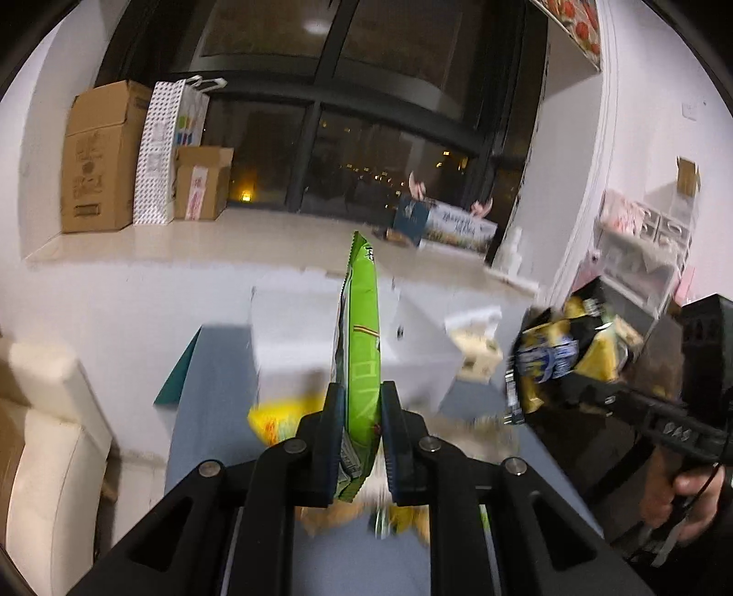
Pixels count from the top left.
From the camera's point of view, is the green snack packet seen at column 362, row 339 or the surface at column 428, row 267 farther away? Given the surface at column 428, row 267 and the green snack packet seen at column 362, row 339, the farther one from the lens is the surface at column 428, row 267.
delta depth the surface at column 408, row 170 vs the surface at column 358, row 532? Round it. In this image, the surface at column 408, row 170 is behind the surface at column 358, row 532 by roughly 0.74 metres.
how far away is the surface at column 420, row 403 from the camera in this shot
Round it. From where the picture was taken, the surface at column 420, row 403 is about 0.41 metres away.
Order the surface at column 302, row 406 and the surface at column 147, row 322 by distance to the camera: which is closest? In the depth comparison of the surface at column 302, row 406 and the surface at column 147, row 322, the closer one is the surface at column 302, row 406.
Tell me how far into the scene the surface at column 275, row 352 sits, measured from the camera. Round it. The surface at column 275, row 352 lies at roughly 0.47 metres from the camera.
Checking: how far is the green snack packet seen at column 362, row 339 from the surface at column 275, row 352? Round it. distance from the green snack packet seen at column 362, row 339 to the surface at column 275, row 352 is roughly 0.37 metres
